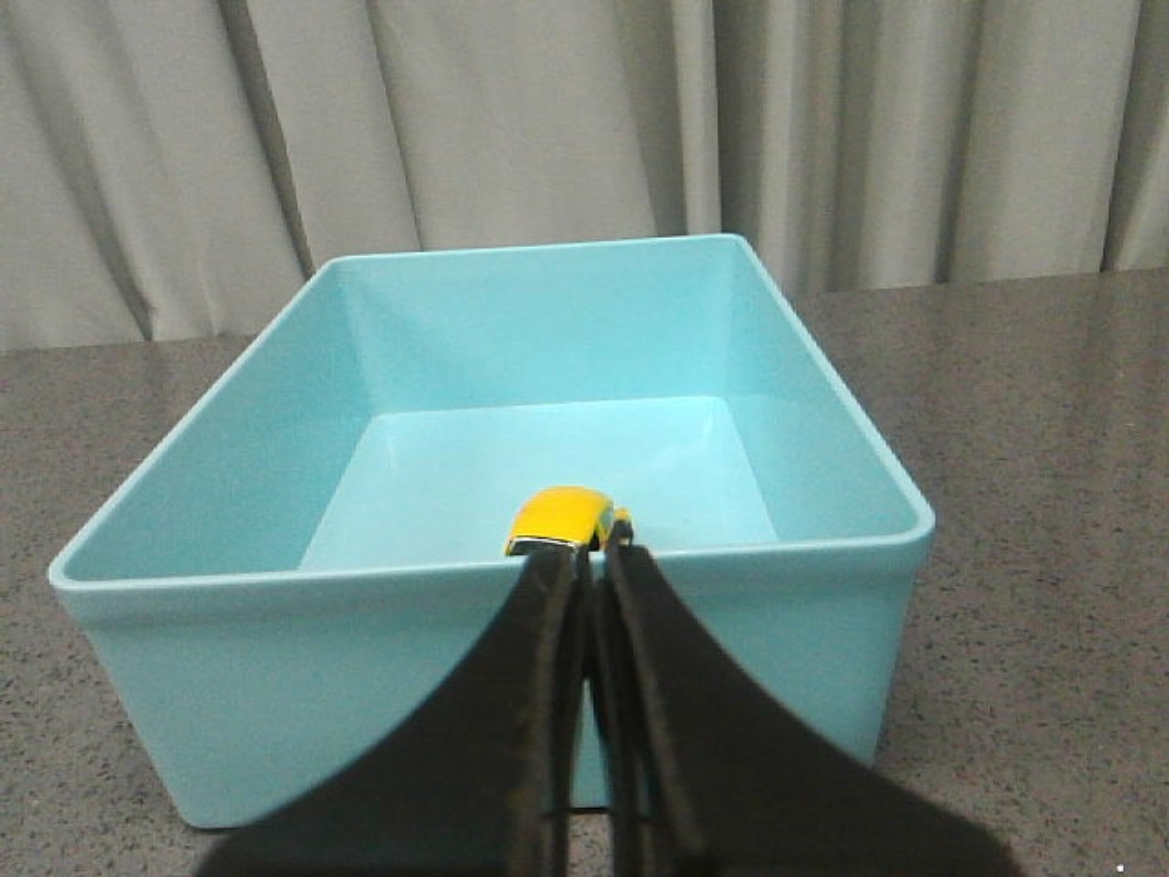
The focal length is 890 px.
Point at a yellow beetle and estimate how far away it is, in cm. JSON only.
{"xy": [574, 519], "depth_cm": 36.4}
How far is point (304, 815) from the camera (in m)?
0.06
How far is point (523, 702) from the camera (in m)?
0.08
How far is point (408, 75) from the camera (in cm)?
66.0
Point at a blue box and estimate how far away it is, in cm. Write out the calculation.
Location: (285, 631)
Endpoints: (52, 566), (908, 477)
Span in pixels = √((908 − 52)² + (566 − 477)²) = 861 px
Physical span ≈ 24.0 cm
Distance = focal length × physical span / span in pixels = 890 × 24.0 / 861 = 24.8 cm
